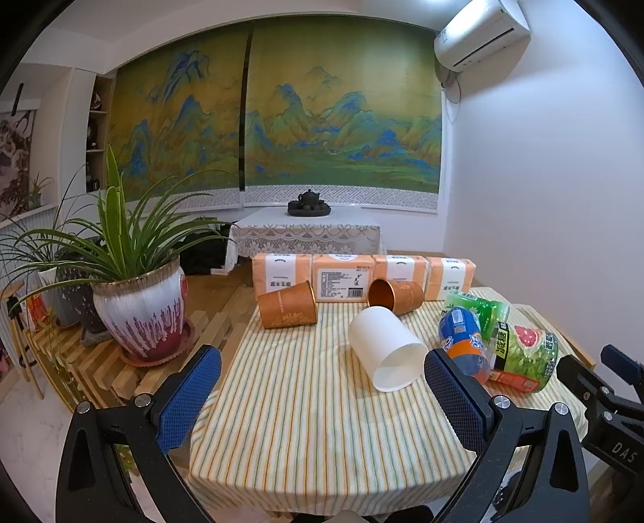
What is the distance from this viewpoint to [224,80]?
1330mm

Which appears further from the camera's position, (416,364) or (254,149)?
(254,149)

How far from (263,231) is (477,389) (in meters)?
1.129

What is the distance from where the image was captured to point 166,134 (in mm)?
1469

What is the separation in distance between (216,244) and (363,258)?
1110mm

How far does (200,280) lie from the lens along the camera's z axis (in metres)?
1.295

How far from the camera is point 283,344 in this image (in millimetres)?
350

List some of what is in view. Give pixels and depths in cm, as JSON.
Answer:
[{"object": "striped tablecloth", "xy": [305, 422], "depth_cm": 22.7}]

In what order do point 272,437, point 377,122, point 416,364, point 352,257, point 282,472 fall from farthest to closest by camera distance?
1. point 377,122
2. point 352,257
3. point 416,364
4. point 272,437
5. point 282,472

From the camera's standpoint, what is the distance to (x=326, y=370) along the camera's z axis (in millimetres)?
304

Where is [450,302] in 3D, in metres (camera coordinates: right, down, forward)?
(0.218, 0.049, 0.383)

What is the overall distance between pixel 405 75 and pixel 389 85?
0.566ft

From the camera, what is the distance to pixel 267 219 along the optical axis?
1.245 m

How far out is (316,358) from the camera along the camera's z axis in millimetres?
326

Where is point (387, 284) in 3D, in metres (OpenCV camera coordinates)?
(0.112, 0.019, 0.426)

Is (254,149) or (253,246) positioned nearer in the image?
(253,246)

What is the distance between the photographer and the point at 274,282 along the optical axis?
1.485 feet

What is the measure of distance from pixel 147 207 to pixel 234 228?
4.272 feet
